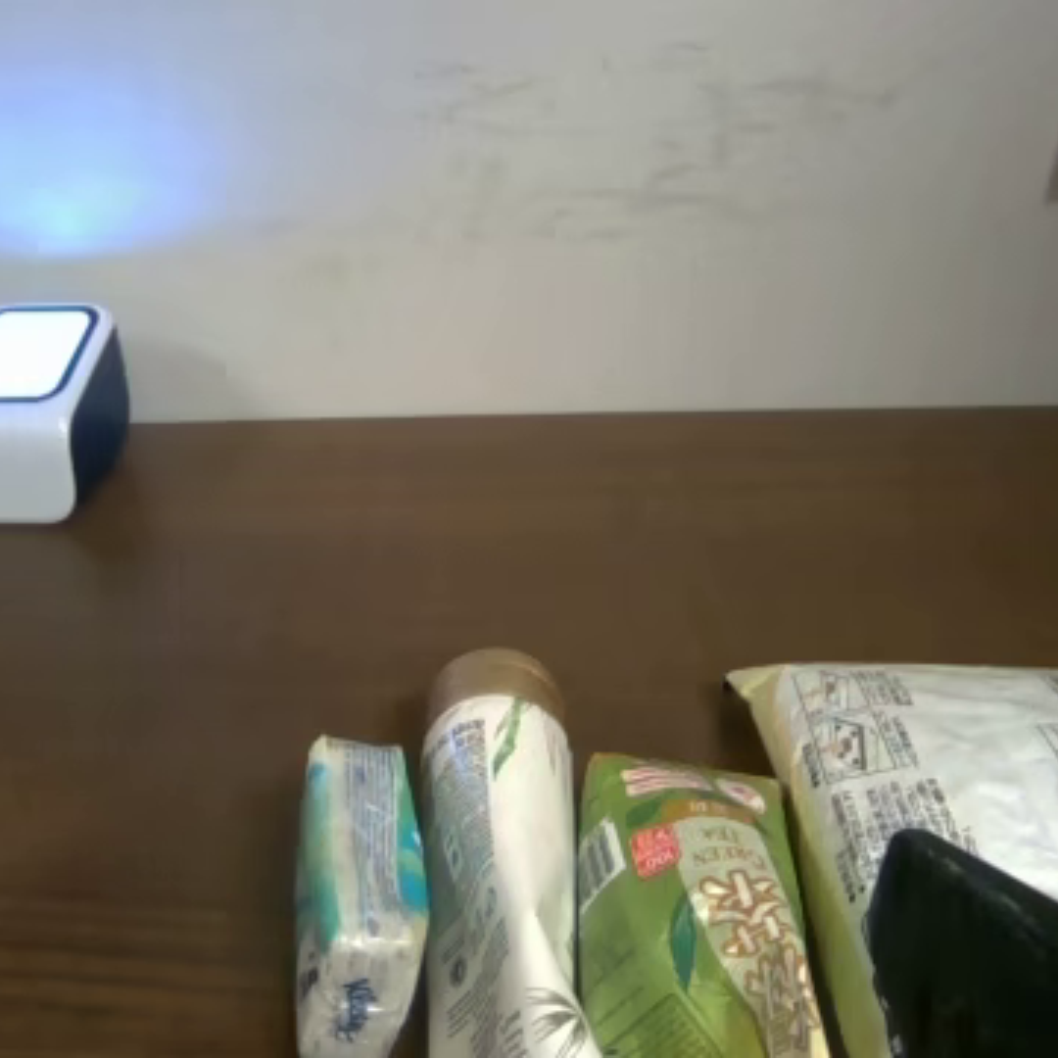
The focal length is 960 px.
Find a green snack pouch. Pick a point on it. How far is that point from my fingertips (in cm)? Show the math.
Where the fingertips would meet: at (403, 875), depth ≈ 9.5 cm
Green snack pouch: at (692, 944), depth ≈ 23.2 cm
Forward = object depth - fingertip depth = 23.2 - 9.5 = 13.7 cm
Right of the fingertips ≈ 7.0 cm
Down from the fingertips ≈ 6.8 cm
Distance = sqrt(forward^2 + right^2 + down^2) = sqrt(13.7^2 + 7.0^2 + 6.8^2) = 16.8 cm
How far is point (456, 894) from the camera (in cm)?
25.5
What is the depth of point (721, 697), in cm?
37.8
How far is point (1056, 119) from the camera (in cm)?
52.7
